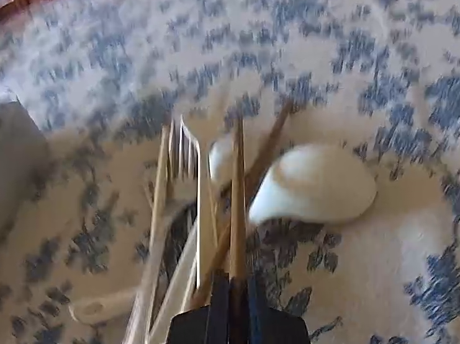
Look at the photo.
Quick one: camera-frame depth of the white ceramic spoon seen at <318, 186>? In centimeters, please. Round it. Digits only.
18
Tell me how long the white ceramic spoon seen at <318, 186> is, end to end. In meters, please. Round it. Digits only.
0.06
